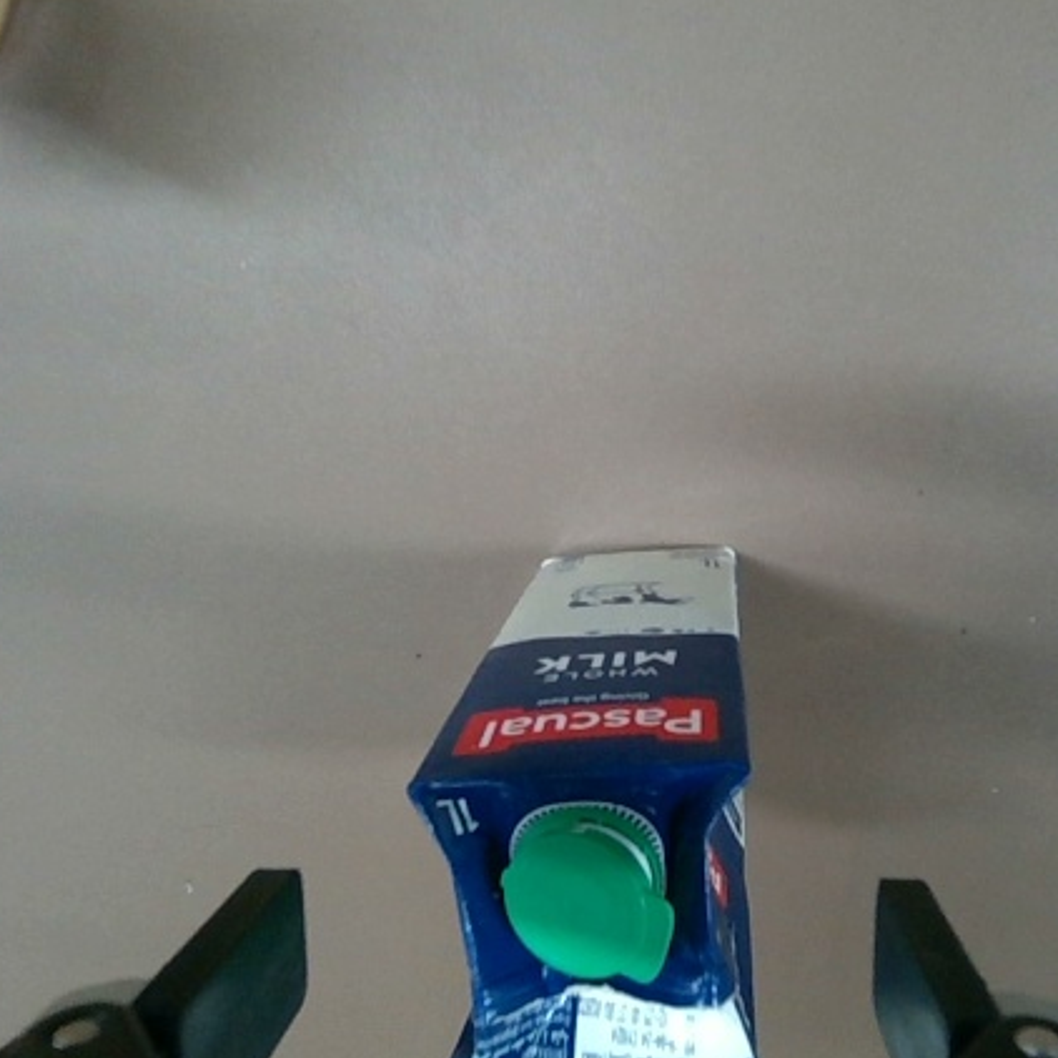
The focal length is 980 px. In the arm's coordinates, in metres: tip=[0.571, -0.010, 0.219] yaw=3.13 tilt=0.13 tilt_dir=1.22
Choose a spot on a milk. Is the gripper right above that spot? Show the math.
Milk: pixel (592, 821)
Going straight down, the gripper lands at: (599, 887)
Offset right in the image ≈ -0.001 m
Offset up in the image ≈ 0.010 m
Image right, in the arm's axes = (cos(yaw), sin(yaw)) = (cos(3.13), sin(3.13)) = (-1.000, 0.012)
Image up, in the arm's axes = (-sin(yaw), cos(yaw)) = (-0.012, -1.000)
Move = offset right × image right + offset up × image up = -0.001 × (-1.000, 0.012) + 0.010 × (-0.012, -1.000) = (0.001, -0.010) m
New position = tip + move = (0.571, -0.010) + (0.001, -0.010) = (0.572, -0.020) m
Distance to move = √(0.001² + (-0.010)²) = 0.010 m
Lined up (within 0.02 m)? 0.010 < 0.02, so yes
